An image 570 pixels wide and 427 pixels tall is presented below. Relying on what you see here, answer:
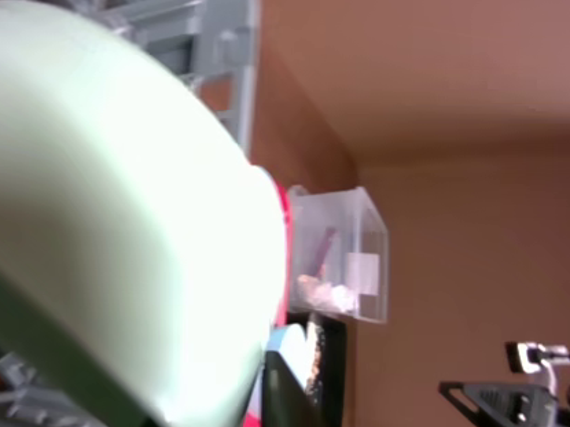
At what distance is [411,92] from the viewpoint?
0.760 metres

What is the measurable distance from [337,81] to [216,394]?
693 mm

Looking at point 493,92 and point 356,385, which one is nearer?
point 493,92

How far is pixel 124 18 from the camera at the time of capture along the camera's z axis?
11.42 inches

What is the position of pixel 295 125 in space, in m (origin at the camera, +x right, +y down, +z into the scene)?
(0.015, -0.137, 0.704)

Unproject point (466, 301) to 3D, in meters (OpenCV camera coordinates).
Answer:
(0.407, 0.200, 1.053)

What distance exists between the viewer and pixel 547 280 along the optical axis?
0.998 m

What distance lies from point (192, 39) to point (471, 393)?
52.6 centimetres

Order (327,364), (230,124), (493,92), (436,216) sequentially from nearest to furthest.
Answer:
(230,124) → (493,92) → (327,364) → (436,216)

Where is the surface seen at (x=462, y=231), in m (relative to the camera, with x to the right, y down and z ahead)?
(0.406, 0.042, 1.078)

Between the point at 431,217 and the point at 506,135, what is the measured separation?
0.253 meters

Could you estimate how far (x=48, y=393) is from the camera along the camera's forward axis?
21.5 centimetres

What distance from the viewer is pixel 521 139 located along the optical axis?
38.19 inches

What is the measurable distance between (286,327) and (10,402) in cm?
32.8

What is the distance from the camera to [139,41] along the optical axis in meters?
0.303

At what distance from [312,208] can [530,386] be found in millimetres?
341

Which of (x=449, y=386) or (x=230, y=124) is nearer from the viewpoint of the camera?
(x=230, y=124)

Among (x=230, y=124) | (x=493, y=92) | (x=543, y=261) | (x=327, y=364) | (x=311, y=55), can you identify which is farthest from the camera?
(x=543, y=261)

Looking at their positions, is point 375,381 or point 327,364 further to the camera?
point 375,381

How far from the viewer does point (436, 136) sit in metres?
0.961

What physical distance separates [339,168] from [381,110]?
0.608 ft

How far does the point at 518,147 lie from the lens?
102.0cm

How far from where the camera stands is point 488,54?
635 mm
